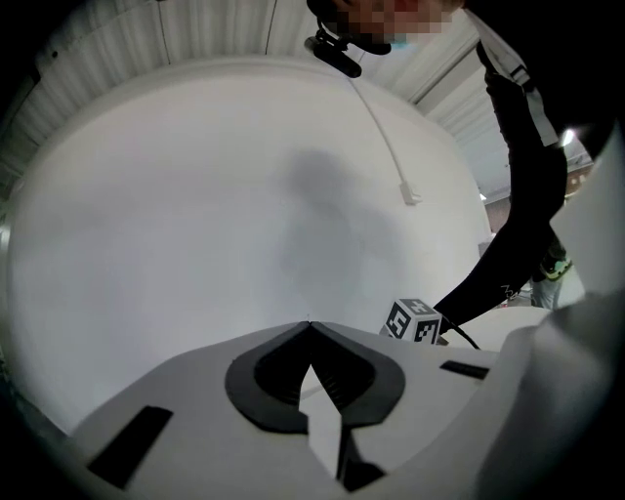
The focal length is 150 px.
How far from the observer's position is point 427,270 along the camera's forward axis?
1.743 ft

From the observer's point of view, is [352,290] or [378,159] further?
[378,159]

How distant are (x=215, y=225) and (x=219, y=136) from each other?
0.306 meters

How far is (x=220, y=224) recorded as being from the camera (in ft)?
1.078

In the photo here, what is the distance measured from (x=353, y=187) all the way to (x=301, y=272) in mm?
326

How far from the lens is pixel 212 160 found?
34.2 centimetres

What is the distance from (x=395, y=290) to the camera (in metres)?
0.458

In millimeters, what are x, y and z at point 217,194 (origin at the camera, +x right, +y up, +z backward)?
(-243, 140, -335)

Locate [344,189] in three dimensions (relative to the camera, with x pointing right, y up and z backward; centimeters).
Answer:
(10.8, 18.9, -45.1)

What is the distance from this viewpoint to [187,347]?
25.8cm

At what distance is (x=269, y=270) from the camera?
1.143 feet

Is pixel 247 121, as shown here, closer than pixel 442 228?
Yes

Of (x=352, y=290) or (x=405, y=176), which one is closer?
(x=352, y=290)

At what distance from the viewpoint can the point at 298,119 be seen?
452mm

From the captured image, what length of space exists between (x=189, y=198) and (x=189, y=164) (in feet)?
0.384

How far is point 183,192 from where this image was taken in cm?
30.8

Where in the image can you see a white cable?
(390,146)

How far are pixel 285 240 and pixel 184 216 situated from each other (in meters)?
0.273
